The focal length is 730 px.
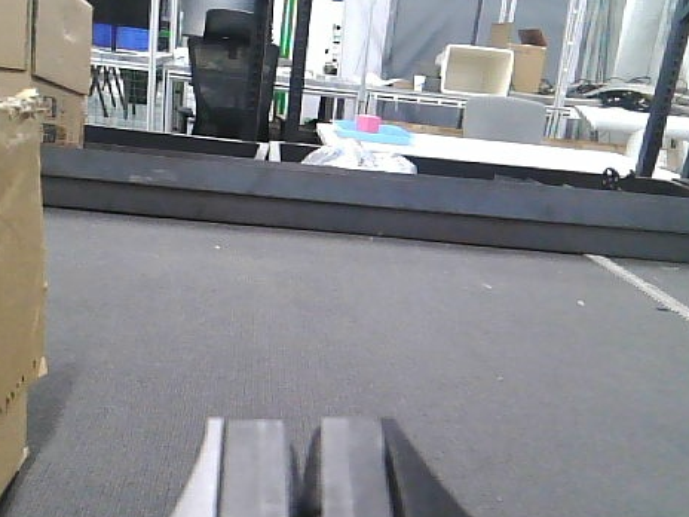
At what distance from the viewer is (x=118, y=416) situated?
0.461m

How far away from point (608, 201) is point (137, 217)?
636 millimetres

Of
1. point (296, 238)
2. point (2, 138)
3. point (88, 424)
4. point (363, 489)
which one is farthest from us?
point (296, 238)

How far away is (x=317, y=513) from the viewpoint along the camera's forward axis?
3.61 inches

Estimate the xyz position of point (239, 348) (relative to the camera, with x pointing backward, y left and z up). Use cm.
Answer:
(-58.7, 8.4, -7.3)

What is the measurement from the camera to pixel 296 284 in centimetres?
75.3

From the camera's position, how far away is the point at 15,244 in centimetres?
32.7

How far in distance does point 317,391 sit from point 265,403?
0.043 meters

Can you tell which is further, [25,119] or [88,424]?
[88,424]

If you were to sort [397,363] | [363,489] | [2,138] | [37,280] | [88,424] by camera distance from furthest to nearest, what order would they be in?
1. [397,363]
2. [88,424]
3. [37,280]
4. [2,138]
5. [363,489]

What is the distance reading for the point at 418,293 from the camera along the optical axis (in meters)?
0.765

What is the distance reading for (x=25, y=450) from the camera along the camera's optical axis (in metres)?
0.398

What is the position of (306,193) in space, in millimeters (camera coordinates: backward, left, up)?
(-977, 51, 86)

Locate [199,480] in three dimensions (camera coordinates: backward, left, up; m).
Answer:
(-0.097, 0.019, -0.030)

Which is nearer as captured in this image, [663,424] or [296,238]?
[663,424]

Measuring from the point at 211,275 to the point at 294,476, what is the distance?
66.4 cm

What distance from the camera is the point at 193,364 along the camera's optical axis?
1.795 feet

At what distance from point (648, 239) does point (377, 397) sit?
64.5 centimetres

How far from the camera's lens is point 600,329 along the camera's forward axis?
0.726 metres

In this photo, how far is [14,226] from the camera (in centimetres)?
32.2

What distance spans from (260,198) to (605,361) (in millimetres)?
492

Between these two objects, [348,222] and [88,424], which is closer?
[88,424]

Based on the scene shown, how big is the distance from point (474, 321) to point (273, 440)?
621 millimetres
